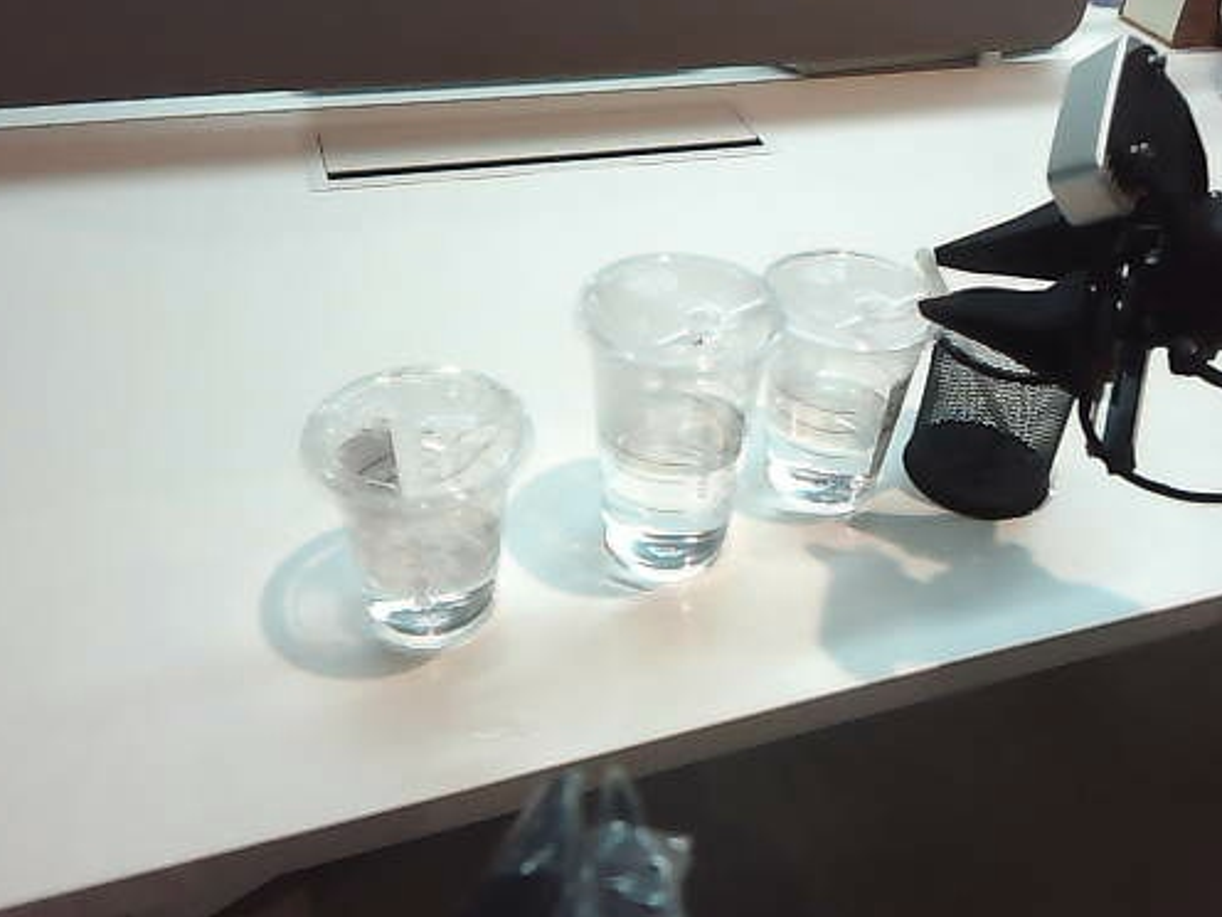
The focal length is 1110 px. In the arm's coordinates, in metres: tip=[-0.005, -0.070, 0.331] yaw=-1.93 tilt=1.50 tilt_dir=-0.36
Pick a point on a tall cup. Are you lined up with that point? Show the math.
Tall cup: at (681, 326)
Going straight down, the gripper lands: below the image
Error right in the image ≈ 0.004 m
Error up in the image ≈ 0.368 m
Image right, in the arm's axes = (cos(yaw), sin(yaw)) = (cos(-1.93), sin(-1.93)) = (-0.352, -0.936)
Image up, in the arm's axes = (-sin(yaw), cos(yaw)) = (0.936, -0.352)
Move = error right · image right + error up · image up = 0.004 · (-0.352, -0.936) + 0.368 · (0.936, -0.352) = (0.343, -0.133) m
Goal = tip + move = (-0.005, -0.070) + (0.343, -0.133) = (0.338, -0.203) m
Distance to move = √(0.343² + (-0.133)²) = 0.368 m
Lined up (within 0.02 m)? 0.368 ≥ 0.02, so no
